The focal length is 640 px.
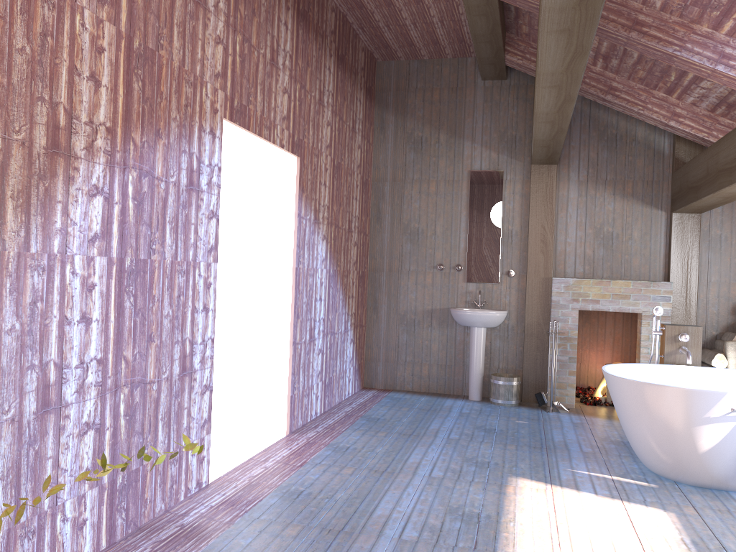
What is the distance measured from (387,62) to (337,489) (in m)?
4.95

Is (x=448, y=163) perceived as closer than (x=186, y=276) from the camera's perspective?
No

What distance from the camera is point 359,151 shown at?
259 inches

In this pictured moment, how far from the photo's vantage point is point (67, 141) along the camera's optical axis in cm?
252

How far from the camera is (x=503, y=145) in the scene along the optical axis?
676 cm

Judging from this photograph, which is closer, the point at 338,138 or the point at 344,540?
the point at 344,540

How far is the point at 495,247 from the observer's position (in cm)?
674

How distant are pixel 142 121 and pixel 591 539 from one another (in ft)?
9.69

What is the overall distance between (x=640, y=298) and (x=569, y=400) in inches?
48.2

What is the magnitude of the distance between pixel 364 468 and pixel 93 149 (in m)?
2.58

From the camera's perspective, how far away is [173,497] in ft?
11.1

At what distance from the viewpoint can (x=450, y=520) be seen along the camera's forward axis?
331 cm

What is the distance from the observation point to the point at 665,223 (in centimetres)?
637

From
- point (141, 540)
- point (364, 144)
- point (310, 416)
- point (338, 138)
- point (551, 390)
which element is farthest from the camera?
point (364, 144)

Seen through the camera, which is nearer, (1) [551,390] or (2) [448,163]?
(1) [551,390]

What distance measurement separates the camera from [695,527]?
3.34m

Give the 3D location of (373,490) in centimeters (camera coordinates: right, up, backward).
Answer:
(3, -125, -372)

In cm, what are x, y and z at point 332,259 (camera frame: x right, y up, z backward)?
(-33, 15, -583)

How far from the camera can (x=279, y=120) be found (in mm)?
4528

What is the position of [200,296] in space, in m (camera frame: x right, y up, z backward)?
(-0.94, -0.11, -3.56)

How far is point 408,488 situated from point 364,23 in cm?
430

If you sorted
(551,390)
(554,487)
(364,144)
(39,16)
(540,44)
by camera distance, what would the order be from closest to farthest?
1. (39,16)
2. (540,44)
3. (554,487)
4. (551,390)
5. (364,144)

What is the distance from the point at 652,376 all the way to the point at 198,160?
3.68 m
